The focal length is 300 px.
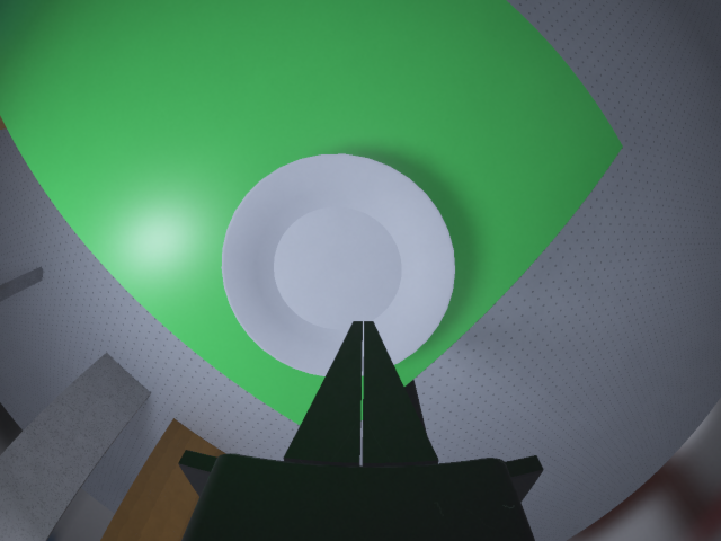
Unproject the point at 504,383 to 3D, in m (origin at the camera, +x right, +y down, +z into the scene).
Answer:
(0.604, 0.476, 1.106)

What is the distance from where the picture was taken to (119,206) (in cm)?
26.4

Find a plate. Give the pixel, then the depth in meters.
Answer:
(337, 260), 0.280 meters

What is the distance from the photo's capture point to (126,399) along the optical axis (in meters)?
1.006

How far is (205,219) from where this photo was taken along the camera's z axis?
0.271m

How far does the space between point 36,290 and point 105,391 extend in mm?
816

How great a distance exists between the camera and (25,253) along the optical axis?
3.032 ft

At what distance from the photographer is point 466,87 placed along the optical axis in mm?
233

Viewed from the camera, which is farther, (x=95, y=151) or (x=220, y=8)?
(x=95, y=151)

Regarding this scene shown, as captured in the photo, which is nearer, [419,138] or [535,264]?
[419,138]

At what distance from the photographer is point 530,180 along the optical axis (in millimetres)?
259

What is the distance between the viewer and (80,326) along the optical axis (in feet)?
3.433

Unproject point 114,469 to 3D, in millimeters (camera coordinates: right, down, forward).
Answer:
(-2005, 1620, 1474)

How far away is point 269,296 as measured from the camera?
288mm

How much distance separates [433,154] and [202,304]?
0.930 feet

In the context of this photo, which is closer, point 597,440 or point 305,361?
point 305,361

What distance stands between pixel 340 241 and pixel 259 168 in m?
0.103

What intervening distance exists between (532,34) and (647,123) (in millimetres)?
1238
